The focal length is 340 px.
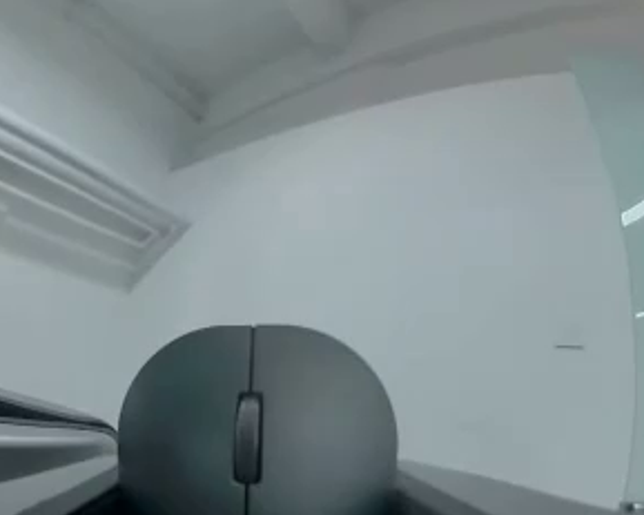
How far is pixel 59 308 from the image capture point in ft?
5.017

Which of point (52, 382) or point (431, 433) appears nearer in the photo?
point (431, 433)

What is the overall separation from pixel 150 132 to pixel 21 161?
102.9cm

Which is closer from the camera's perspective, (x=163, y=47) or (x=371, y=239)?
(x=371, y=239)

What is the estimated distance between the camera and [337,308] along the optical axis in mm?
1283

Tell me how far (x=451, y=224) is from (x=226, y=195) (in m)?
1.185

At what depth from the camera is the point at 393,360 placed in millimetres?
1122

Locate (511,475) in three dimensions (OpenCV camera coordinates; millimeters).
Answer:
(577, 604, 828)

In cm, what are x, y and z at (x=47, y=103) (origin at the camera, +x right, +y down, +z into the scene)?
(-151.2, -94.7, 146.7)

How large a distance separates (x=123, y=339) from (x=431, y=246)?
1825 millimetres

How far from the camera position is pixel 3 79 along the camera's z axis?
4.027ft

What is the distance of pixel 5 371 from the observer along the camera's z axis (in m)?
1.194

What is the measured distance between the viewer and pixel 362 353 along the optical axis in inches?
46.41

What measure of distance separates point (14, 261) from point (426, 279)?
197.8 cm

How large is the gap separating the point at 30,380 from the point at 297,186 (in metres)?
1.768

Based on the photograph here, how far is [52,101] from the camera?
4.890 ft

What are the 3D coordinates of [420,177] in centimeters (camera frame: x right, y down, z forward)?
(38.3, -31.1, 132.2)

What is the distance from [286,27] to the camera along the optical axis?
6.612 feet

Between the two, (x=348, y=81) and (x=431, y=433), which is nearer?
(x=431, y=433)

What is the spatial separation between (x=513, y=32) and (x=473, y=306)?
1.434 metres

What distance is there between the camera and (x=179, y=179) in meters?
2.133

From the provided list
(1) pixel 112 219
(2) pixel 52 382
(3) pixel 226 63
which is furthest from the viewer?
(3) pixel 226 63

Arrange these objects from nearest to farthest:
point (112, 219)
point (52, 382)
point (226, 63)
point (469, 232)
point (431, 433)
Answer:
1. point (431, 433)
2. point (469, 232)
3. point (52, 382)
4. point (112, 219)
5. point (226, 63)
